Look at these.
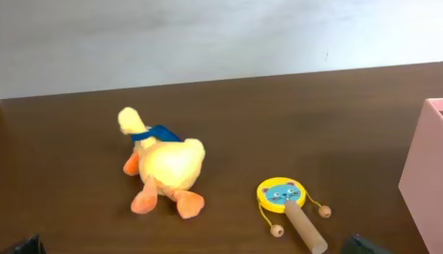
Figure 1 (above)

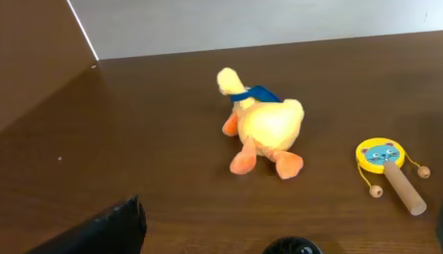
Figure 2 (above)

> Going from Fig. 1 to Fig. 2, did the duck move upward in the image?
Yes.
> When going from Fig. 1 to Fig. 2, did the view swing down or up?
Down.
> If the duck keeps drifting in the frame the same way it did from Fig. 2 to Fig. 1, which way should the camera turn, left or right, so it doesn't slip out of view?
Left.
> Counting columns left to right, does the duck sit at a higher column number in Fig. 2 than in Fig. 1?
Yes.
